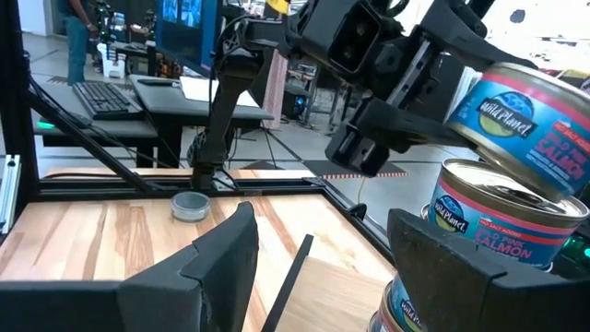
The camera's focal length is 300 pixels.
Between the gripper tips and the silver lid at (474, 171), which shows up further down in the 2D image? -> The gripper tips.
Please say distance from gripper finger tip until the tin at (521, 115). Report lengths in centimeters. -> 12.6 centimeters.
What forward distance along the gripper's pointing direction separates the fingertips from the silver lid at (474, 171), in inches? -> 3.6 inches.
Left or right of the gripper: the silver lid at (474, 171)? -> Right.
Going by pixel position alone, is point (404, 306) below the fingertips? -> Yes.
